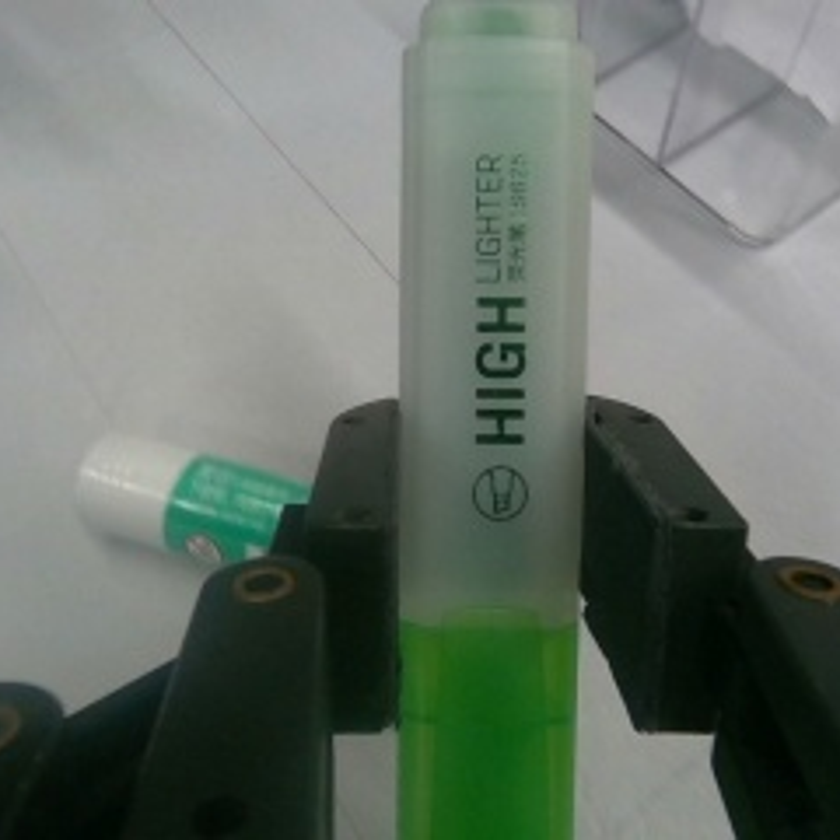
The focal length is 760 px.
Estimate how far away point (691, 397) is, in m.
0.205
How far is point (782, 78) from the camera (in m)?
0.181
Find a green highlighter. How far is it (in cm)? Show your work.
Pixel: (498, 68)
Endpoints: (404, 419), (582, 421)
Size in the image = √((582 − 404)² + (421 − 419)²) = 178 px
Physical size ≈ 2.0 cm
Distance = focal length × physical size ÷ size in the image = 760 × 2.0 ÷ 178 = 8.5 cm
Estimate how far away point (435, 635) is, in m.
0.081
